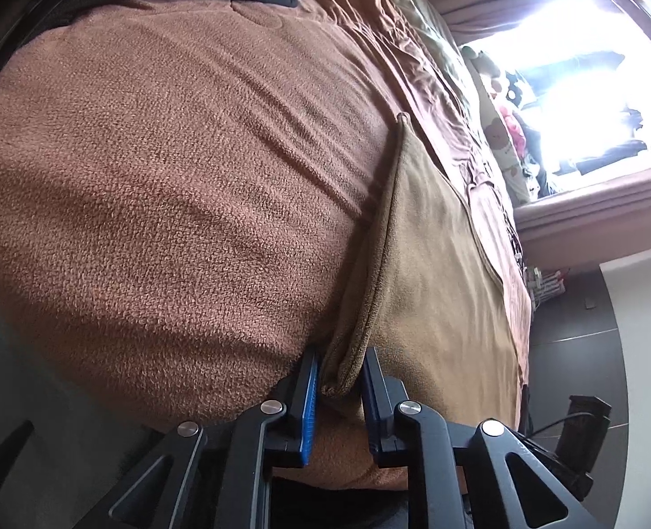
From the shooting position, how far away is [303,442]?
6.8cm

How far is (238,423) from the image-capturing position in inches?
2.65

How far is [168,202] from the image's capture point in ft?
0.316

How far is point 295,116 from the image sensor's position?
0.161 m

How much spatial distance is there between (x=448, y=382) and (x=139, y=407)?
0.221 m

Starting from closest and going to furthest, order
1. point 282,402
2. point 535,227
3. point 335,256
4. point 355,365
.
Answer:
point 282,402, point 355,365, point 335,256, point 535,227

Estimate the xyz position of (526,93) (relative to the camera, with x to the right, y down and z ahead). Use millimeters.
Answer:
(1572, -1410, 1410)

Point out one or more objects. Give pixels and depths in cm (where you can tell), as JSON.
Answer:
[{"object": "bright overexposed window", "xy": [592, 85]}, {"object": "rust-brown fleecy blanket", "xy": [164, 206], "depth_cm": 9.5}]

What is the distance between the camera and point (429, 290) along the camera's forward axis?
0.679 ft

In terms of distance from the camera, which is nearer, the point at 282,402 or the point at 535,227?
the point at 282,402

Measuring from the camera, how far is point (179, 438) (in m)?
0.058

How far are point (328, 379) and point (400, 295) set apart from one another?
0.265 ft

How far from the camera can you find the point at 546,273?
158.4cm

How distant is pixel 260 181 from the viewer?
0.136m

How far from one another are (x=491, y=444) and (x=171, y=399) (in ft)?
0.359

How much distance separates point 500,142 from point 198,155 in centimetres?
188.8

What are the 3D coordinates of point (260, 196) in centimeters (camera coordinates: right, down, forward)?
(-3.3, -3.4, 13.3)

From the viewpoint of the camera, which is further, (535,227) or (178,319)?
(535,227)
